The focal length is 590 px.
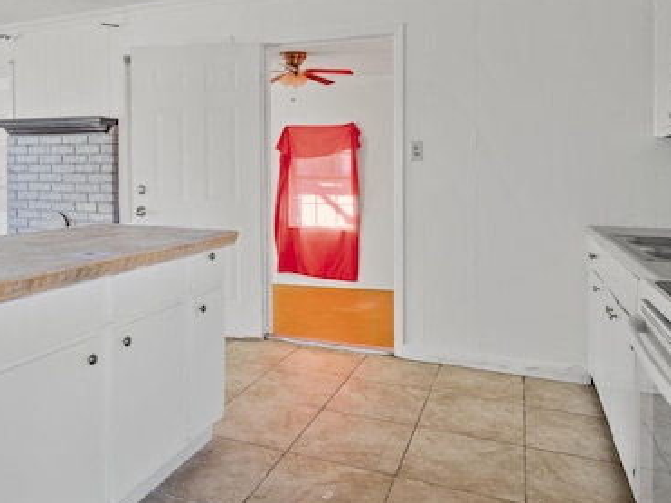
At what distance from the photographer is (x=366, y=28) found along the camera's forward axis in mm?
3800

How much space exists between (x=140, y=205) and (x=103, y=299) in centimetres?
273

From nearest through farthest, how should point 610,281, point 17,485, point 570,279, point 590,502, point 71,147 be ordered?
point 17,485, point 590,502, point 610,281, point 570,279, point 71,147

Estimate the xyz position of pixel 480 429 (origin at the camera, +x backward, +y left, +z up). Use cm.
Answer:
(-277, -66, -82)

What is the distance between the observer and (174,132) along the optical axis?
4169 millimetres

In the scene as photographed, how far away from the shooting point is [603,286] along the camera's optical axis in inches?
110

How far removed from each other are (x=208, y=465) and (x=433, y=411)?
120cm

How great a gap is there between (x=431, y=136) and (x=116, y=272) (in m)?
2.46

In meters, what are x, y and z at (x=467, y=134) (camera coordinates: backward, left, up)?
(-3.65, -0.78, 0.70)

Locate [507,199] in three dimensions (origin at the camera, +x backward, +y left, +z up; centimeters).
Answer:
(-361, -100, 30)

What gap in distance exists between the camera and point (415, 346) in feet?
12.4

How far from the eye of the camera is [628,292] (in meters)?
2.14

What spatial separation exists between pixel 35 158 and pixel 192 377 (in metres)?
3.44

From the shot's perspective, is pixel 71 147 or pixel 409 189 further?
pixel 71 147

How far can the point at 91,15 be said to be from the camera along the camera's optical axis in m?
4.49

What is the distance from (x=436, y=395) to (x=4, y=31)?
457 centimetres

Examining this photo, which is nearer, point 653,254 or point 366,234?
point 653,254

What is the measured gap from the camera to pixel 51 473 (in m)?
1.50

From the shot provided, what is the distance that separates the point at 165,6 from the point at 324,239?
2941 mm

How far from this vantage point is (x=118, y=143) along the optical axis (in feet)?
14.7

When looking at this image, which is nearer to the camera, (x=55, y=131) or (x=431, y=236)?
(x=431, y=236)

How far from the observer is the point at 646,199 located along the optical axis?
339 cm

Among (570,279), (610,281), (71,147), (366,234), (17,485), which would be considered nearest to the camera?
(17,485)
